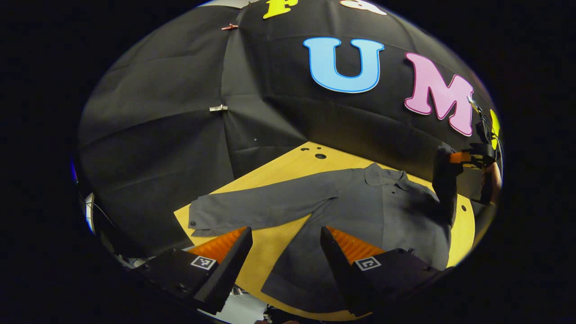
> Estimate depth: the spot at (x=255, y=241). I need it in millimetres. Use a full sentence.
The depth of the spot at (x=255, y=241) is 258 millimetres.
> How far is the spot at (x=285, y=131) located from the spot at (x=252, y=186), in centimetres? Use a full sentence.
Taking depth into account, the spot at (x=285, y=131) and the spot at (x=252, y=186) are 46.3 centimetres apart.
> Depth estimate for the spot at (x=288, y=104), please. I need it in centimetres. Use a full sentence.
The estimated depth of the spot at (x=288, y=104) from the camera is 68.7 centimetres.
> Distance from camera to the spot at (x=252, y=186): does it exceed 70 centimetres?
No.
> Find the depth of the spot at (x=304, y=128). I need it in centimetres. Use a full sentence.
Measured from the camera, the spot at (x=304, y=128) is 74.4 centimetres away.
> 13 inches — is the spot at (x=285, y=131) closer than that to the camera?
No.
